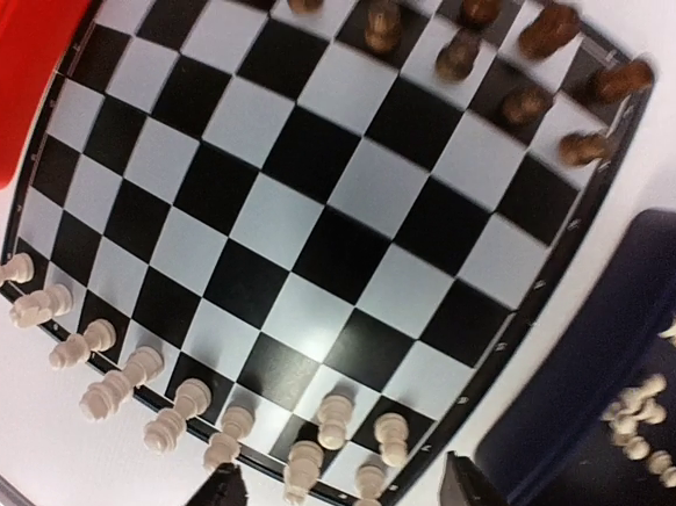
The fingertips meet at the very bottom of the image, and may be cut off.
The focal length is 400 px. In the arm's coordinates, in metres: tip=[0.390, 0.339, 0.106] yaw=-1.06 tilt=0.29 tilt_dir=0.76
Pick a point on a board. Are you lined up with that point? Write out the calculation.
Board: pixel (293, 214)
Going straight down, the gripper lands at: (356, 359)
Error right in the image ≈ -0.026 m
Error up in the image ≈ 0.065 m
Image right, in the arm's axes = (cos(yaw), sin(yaw)) = (cos(-1.06), sin(-1.06)) = (0.489, -0.872)
Image up, in the arm's axes = (-sin(yaw), cos(yaw)) = (0.872, 0.489)
Move = error right * image right + error up * image up = -0.026 * (0.489, -0.872) + 0.065 * (0.872, 0.489) = (0.044, 0.054) m
New position = tip + move = (0.390, 0.339) + (0.044, 0.054) = (0.434, 0.393) m
Distance to move = sqrt(0.044^2 + 0.054^2) = 0.070 m
Lined up (within 0.02 m)? 0.070 >= 0.02, so no
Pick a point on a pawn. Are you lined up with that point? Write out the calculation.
Pawn: pixel (164, 432)
Going straight down, the gripper lands at: (356, 359)
Error right in the image ≈ -0.077 m
Error up in the image ≈ -0.020 m
Image right, in the arm's axes = (cos(yaw), sin(yaw)) = (cos(-1.06), sin(-1.06)) = (0.489, -0.872)
Image up, in the arm's axes = (-sin(yaw), cos(yaw)) = (0.872, 0.489)
Move = error right * image right + error up * image up = -0.077 * (0.489, -0.872) + (-0.020) * (0.872, 0.489) = (-0.055, 0.057) m
New position = tip + move = (0.390, 0.339) + (-0.055, 0.057) = (0.335, 0.396) m
Distance to move = sqrt((-0.055)^2 + 0.057^2) = 0.079 m
Lined up (within 0.02 m)? 0.079 >= 0.02, so no
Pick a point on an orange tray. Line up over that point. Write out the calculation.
Orange tray: pixel (22, 78)
Going straight down, the gripper lands at: (356, 359)
Error right in the image ≈ -0.183 m
Error up in the image ≈ 0.153 m
Image right, in the arm's axes = (cos(yaw), sin(yaw)) = (cos(-1.06), sin(-1.06)) = (0.489, -0.872)
Image up, in the arm's axes = (-sin(yaw), cos(yaw)) = (0.872, 0.489)
Move = error right * image right + error up * image up = -0.183 * (0.489, -0.872) + 0.153 * (0.872, 0.489) = (0.044, 0.234) m
New position = tip + move = (0.390, 0.339) + (0.044, 0.234) = (0.434, 0.573) m
Distance to move = sqrt(0.044^2 + 0.234^2) = 0.238 m
Lined up before moving (within 0.02 m)? 0.238 >= 0.02, so no
